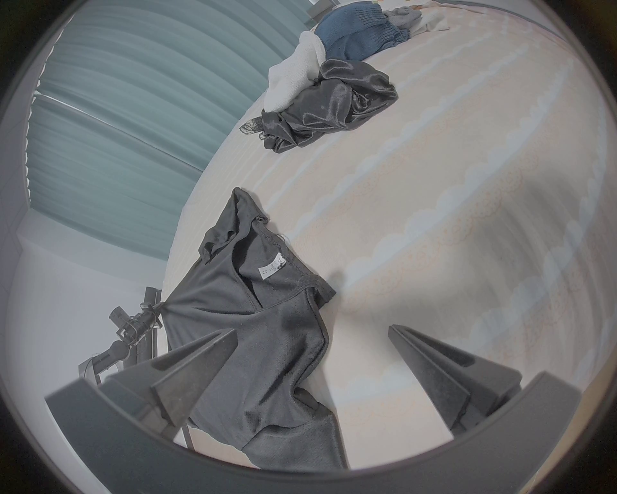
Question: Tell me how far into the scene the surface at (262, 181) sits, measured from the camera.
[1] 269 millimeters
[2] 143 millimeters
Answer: 1

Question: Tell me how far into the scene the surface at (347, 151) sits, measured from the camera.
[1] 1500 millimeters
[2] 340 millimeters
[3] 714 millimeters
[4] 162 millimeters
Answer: 4

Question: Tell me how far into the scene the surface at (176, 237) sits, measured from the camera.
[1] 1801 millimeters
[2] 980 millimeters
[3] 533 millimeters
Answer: 2

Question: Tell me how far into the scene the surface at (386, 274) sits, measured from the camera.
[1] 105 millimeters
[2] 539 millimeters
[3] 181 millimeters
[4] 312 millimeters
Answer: 1

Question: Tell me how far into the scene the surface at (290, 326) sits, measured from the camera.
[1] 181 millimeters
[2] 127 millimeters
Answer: 2

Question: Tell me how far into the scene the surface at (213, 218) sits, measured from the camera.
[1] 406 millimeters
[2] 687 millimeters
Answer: 1

